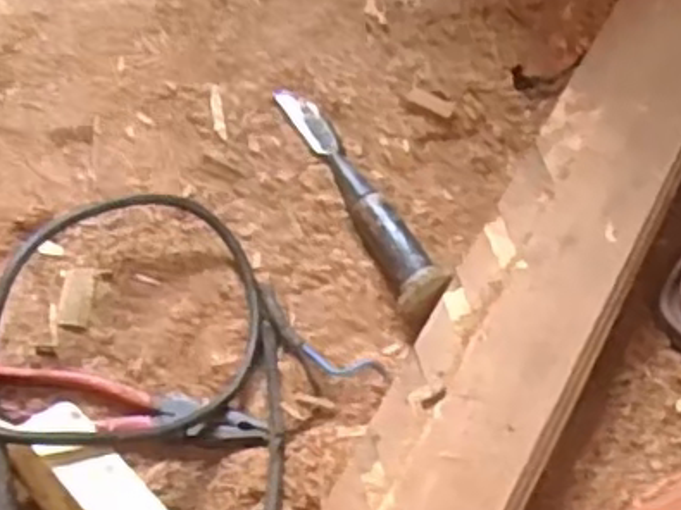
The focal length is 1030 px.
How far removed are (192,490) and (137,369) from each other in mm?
99

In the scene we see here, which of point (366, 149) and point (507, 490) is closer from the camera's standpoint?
point (507, 490)

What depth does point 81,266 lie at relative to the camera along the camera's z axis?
0.783 meters

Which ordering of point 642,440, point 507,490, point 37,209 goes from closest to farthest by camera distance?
1. point 507,490
2. point 642,440
3. point 37,209

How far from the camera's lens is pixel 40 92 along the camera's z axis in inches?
34.74

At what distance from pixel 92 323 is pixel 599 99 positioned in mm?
438

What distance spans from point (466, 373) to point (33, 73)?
1.518 feet

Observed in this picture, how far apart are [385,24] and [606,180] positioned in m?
0.275

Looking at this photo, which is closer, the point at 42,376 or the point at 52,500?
the point at 52,500

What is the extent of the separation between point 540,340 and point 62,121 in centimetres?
43.9

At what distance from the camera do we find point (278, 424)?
28.37 inches

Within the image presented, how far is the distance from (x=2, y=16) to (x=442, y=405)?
0.537 metres

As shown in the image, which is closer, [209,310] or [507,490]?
[507,490]

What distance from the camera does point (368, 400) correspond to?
742 mm

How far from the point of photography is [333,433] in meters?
0.725

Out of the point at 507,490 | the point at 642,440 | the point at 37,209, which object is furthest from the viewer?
the point at 37,209

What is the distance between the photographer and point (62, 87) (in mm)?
886

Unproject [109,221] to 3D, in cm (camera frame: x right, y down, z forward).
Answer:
(-17.9, -2.6, 80.3)

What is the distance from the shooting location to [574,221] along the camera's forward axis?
0.756 meters

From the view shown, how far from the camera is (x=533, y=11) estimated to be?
96.2cm

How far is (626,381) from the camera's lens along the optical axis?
753 mm

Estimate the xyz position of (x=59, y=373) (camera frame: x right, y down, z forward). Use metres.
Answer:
(-0.201, 0.085, 0.741)

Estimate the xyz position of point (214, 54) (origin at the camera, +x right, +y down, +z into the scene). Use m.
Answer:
(-0.111, -0.177, 0.910)
